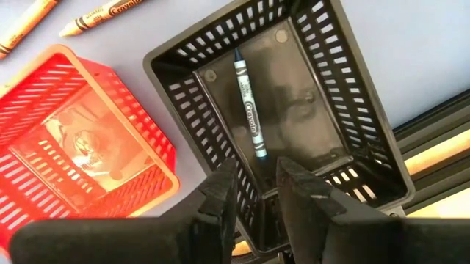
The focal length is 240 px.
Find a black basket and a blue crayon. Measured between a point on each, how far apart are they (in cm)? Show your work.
Black basket: pixel (294, 95), depth ≈ 18.9 cm
Blue crayon: pixel (248, 103), depth ≈ 18.3 cm
Gap across the image ≈ 3.8 cm
Depth gap = 18.9 - 18.3 = 0.6 cm
Total distance = √(gap across the image² + depth gap²) = √(3.8² + 0.6²) = 3.8 cm
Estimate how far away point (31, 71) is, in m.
0.134
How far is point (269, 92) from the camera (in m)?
0.189
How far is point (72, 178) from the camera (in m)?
0.216
